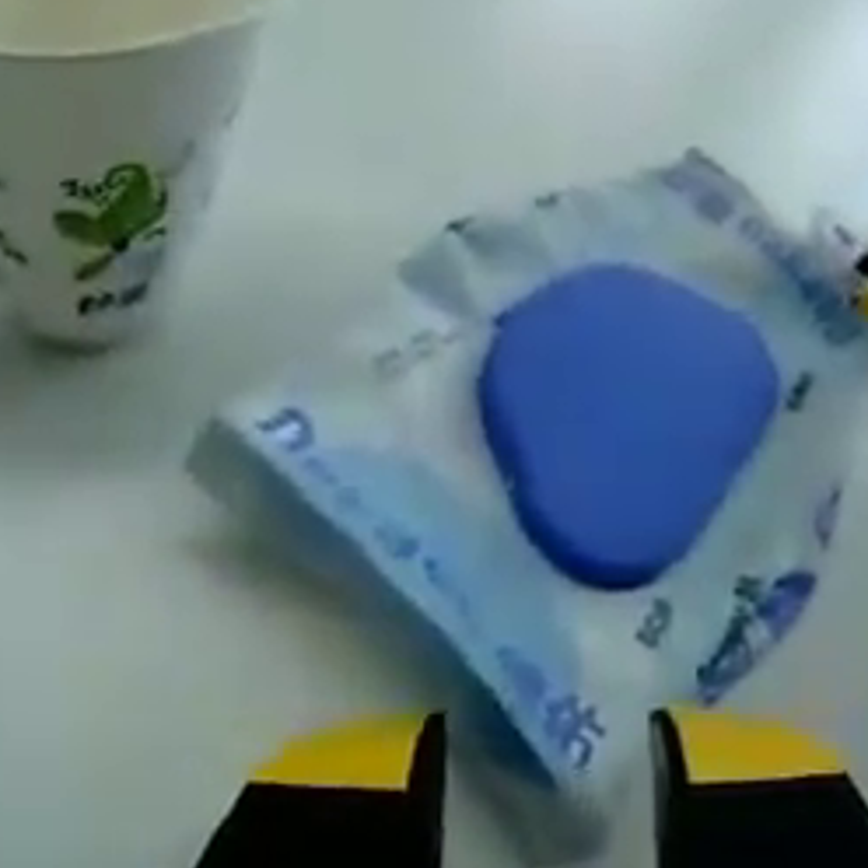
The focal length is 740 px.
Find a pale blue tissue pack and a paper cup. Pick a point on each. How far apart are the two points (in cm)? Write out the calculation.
Pale blue tissue pack: at (362, 463), depth: about 14.4 cm
Paper cup: at (89, 29), depth: about 12.6 cm
Gap in the image plane: about 11.1 cm
Depth gap = 14.4 - 12.6 = 1.8 cm
Total distance = sqrt(gap in the image plane^2 + depth gap^2) = sqrt(11.1^2 + 1.8^2) = 11.2 cm
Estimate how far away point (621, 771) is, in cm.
13.2
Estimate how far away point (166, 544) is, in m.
0.132
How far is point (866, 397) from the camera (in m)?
0.258
